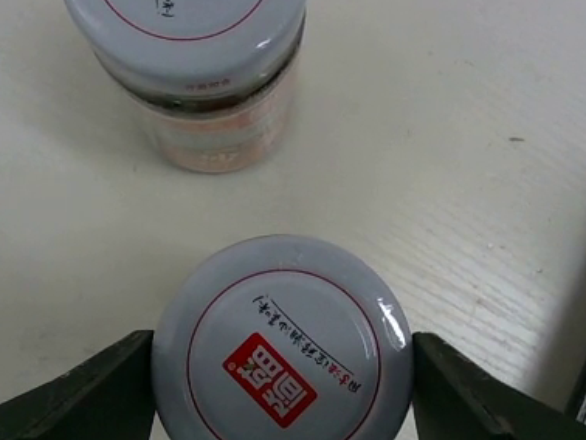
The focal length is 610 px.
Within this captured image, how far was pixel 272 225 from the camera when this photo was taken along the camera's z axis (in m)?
0.238

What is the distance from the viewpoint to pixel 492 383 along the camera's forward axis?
0.103m

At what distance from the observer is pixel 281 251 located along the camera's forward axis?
143mm

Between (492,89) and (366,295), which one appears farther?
(492,89)

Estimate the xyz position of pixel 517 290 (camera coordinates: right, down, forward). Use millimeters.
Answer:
(90, 28, 238)

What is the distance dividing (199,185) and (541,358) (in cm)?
15.2

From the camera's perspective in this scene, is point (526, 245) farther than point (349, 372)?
Yes

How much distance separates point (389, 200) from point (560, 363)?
9.4cm

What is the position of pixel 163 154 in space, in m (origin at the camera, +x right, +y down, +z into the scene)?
(-0.049, -0.025, 0.234)

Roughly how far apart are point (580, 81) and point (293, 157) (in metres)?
0.124

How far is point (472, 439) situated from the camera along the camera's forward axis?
0.092 m

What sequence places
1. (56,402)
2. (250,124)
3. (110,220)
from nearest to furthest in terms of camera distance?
(56,402)
(250,124)
(110,220)

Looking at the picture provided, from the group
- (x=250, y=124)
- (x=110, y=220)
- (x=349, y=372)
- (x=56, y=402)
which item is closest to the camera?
(x=56, y=402)

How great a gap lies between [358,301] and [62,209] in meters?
0.143

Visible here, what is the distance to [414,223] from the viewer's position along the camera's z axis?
9.47 inches

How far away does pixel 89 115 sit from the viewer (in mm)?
242

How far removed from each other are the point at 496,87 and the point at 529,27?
30mm

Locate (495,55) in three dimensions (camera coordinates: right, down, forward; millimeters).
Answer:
(83, -68, 254)

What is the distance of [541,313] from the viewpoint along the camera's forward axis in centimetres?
23.7

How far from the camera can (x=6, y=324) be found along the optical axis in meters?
0.227

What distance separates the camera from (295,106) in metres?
0.246

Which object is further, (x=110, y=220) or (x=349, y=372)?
(x=110, y=220)

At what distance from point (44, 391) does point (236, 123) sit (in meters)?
0.104
